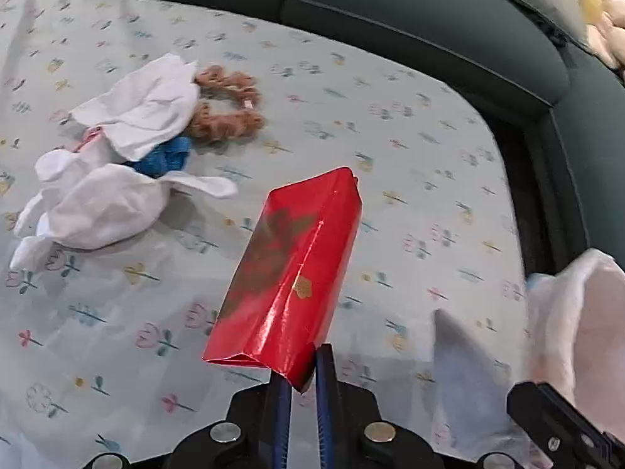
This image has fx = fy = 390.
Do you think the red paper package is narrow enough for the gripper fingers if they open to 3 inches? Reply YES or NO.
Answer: YES.
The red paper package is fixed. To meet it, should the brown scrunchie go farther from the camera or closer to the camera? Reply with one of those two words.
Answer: Closer.
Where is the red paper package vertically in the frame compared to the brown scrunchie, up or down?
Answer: Down.
